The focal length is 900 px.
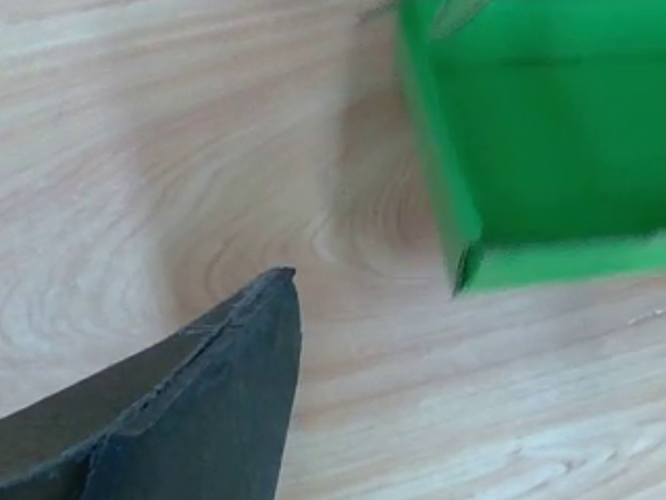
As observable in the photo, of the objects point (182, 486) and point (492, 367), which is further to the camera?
point (492, 367)

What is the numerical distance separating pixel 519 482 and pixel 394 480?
3.9 cm

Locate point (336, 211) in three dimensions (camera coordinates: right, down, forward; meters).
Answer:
(0.002, -0.011, 0.262)

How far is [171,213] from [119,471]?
17.7 cm

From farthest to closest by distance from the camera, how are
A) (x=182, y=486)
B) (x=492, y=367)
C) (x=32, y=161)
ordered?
(x=492, y=367) → (x=32, y=161) → (x=182, y=486)

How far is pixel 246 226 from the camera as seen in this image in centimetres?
25.8

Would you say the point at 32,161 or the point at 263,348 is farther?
the point at 32,161

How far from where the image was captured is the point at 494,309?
0.269 metres

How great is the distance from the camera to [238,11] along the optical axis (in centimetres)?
25.4

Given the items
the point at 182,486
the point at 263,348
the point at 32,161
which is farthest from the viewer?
the point at 32,161

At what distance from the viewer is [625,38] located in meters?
0.251

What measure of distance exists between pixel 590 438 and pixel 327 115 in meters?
0.128

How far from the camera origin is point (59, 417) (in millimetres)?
93

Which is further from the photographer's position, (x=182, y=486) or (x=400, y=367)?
(x=400, y=367)

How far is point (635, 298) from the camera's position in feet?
0.903

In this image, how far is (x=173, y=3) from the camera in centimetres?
25.2

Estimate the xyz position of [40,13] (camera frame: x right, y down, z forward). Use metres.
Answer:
(-0.075, -0.062, 0.248)

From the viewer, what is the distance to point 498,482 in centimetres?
27.3

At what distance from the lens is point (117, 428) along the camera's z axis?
0.287 feet

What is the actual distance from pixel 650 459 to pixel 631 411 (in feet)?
0.056

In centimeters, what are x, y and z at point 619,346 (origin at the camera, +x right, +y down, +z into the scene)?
(9.0, 3.1, 27.6)

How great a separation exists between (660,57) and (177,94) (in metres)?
0.141

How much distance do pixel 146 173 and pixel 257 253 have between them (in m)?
0.036
